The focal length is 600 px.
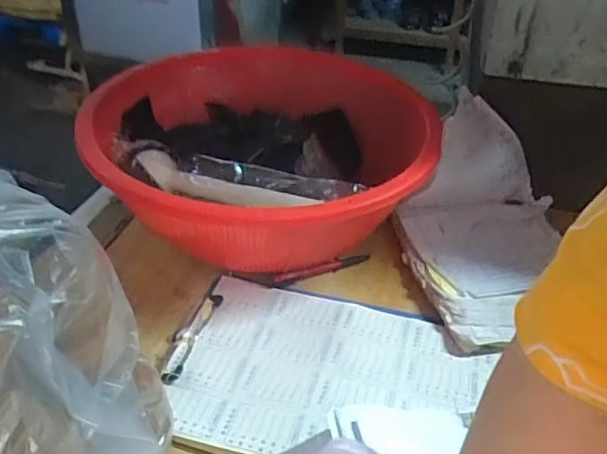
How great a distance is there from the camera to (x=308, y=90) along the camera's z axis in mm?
907

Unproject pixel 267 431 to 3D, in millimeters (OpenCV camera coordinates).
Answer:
(-30, 171, 506)

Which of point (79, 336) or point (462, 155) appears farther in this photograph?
point (462, 155)

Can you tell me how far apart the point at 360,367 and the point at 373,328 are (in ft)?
0.195

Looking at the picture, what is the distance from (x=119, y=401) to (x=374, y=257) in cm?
39.1

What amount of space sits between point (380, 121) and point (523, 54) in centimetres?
20.7

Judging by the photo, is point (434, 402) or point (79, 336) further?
point (434, 402)

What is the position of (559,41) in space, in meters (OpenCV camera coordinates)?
(0.296, -0.214, 0.698)

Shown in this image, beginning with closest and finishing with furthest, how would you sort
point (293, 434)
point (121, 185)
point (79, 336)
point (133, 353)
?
1. point (79, 336)
2. point (133, 353)
3. point (293, 434)
4. point (121, 185)

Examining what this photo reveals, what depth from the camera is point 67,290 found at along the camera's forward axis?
332mm

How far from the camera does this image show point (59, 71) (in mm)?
2488

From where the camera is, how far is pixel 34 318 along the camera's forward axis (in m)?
0.306

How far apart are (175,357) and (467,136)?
407mm

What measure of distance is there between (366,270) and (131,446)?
0.393 metres

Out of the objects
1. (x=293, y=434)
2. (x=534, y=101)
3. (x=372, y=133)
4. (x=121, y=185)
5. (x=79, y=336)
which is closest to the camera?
(x=79, y=336)

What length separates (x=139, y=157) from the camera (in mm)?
699

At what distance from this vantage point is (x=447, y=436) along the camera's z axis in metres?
0.480

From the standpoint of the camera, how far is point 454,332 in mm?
605

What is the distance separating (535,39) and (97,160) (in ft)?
1.662

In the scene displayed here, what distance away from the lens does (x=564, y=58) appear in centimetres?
70.5

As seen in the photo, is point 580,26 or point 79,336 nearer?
point 79,336

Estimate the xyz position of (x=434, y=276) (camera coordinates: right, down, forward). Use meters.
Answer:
(0.145, 0.055, 0.668)

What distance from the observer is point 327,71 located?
33.68 inches
